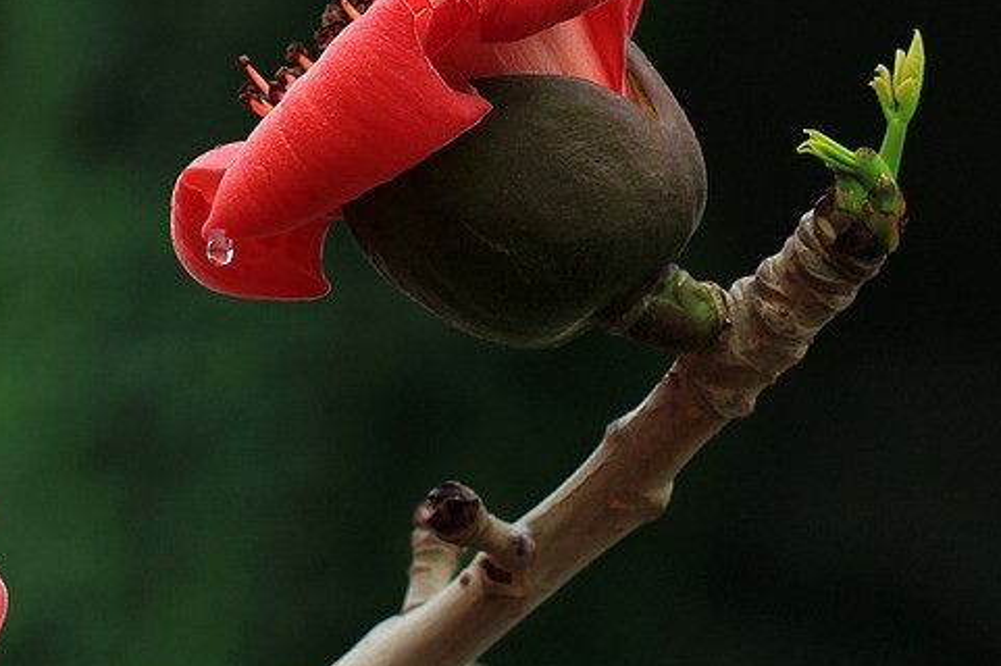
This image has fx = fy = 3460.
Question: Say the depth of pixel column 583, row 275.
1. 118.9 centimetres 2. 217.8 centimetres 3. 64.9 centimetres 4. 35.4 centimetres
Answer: 4

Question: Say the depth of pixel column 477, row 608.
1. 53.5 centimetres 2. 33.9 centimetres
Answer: 2

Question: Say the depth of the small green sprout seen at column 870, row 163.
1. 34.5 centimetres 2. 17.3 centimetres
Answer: 1

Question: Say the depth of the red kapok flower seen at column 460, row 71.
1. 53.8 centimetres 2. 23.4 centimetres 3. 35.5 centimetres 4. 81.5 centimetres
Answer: 3

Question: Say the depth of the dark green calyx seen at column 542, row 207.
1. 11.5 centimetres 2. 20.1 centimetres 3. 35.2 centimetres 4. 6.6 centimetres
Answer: 3

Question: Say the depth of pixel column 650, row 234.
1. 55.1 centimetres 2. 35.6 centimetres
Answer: 2

